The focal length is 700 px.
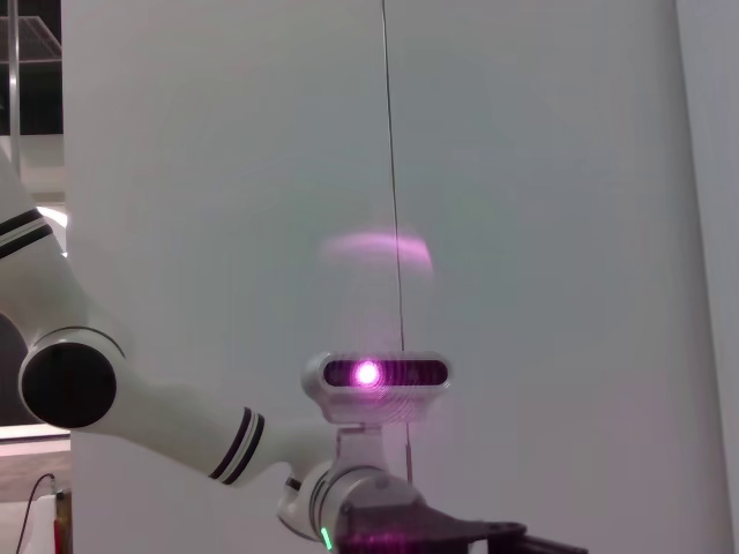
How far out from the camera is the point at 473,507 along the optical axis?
2.734 ft

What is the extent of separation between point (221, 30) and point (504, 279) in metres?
0.445

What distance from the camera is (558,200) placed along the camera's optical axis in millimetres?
870

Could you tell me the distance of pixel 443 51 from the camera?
0.836 meters

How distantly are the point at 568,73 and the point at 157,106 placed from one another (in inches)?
19.34

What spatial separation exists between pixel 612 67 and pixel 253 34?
1.429 feet

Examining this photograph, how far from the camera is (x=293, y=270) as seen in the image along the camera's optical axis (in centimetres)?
82.7

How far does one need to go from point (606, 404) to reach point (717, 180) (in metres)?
0.308

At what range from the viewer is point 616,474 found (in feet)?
2.826

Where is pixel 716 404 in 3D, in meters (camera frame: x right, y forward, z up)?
(0.424, 0.883, -0.158)

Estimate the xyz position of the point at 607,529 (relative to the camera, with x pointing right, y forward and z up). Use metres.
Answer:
(0.279, 0.855, -0.304)

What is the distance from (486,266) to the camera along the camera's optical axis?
0.856m

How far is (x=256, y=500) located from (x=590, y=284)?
47.8cm

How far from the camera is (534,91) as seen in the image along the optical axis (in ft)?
2.800

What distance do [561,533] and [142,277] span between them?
1.905ft

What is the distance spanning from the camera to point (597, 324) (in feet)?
2.860

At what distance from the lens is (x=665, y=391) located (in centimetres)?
87.8

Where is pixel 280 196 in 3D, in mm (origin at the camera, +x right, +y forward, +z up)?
(-115, 828, 97)
